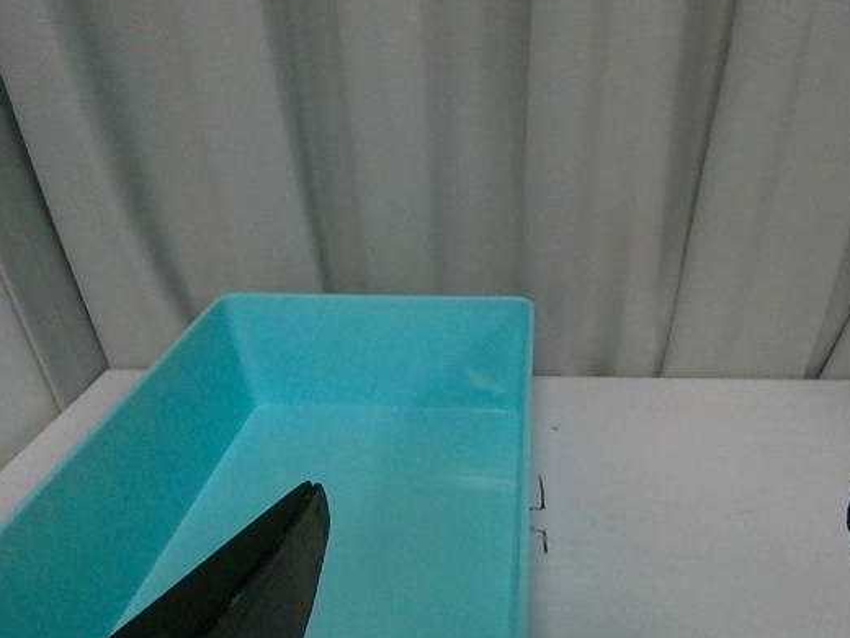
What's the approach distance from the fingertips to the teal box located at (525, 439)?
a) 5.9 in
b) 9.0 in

b

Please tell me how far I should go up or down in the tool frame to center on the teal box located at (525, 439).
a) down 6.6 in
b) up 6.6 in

a

